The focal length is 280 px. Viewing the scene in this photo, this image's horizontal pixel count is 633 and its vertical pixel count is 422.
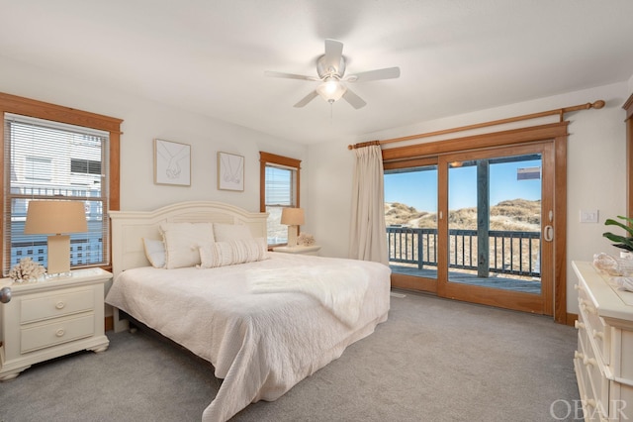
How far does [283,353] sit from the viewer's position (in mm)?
1702

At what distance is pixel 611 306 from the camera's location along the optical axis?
3.43 feet

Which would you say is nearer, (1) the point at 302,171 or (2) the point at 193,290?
(2) the point at 193,290

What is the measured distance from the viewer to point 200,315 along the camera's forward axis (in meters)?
1.81

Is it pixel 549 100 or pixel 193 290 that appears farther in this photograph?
pixel 549 100

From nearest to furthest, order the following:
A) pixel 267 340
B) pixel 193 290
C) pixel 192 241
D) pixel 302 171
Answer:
pixel 267 340 → pixel 193 290 → pixel 192 241 → pixel 302 171

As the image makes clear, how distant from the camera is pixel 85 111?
274cm

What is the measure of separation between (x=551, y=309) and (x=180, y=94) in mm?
4729

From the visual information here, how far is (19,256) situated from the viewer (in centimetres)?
244

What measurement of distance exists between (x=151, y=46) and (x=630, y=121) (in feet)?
14.1

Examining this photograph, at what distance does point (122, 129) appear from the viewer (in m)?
3.00

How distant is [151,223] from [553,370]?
3832mm

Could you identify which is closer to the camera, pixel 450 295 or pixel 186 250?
pixel 186 250

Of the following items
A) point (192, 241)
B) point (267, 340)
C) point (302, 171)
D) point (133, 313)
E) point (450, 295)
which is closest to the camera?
point (267, 340)

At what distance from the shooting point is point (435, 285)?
4066 mm

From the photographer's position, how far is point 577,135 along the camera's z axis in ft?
10.00

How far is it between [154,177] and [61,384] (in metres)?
2.04

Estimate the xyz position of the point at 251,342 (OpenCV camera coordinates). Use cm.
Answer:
(-35, 71, 154)

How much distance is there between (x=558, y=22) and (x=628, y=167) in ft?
6.02

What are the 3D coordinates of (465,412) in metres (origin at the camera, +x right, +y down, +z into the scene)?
(0.86, 1.16, 1.65)

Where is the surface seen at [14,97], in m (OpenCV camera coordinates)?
(-2.51, -0.94, 2.37)

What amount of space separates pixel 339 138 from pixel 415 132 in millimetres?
1300

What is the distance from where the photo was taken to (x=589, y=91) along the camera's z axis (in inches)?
116
